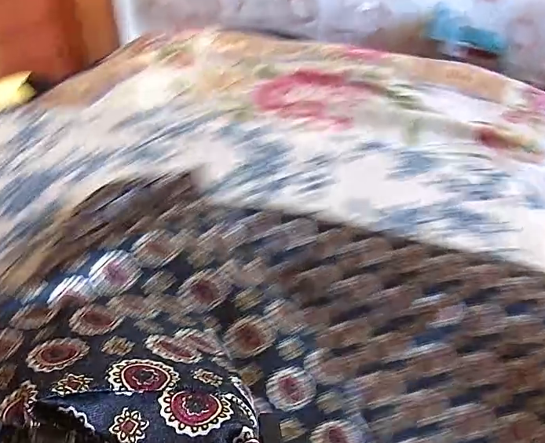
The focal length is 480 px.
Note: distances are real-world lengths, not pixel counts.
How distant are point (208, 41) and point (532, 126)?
0.929 meters

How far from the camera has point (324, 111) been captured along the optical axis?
1.046 metres

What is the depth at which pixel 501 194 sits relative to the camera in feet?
2.620

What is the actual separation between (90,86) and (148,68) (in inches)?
6.62

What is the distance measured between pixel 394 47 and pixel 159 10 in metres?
1.127

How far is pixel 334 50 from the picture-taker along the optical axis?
1.355 metres

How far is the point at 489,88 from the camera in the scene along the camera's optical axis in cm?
118.9

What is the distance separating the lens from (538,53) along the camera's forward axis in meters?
1.685

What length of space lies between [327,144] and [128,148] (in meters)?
0.157

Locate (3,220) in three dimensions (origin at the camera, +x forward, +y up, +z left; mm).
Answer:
(307, 7, 188)

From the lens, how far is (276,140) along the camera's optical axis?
379mm

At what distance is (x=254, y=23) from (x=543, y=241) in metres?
1.762

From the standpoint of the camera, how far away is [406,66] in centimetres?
126.7

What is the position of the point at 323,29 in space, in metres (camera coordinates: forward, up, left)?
(2.020, 0.847, -0.228)

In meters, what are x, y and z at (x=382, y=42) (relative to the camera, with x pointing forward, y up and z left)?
(1.961, 0.779, -0.472)

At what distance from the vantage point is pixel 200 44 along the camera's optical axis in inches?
54.29

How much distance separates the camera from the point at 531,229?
721mm

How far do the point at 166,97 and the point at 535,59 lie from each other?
1.475m
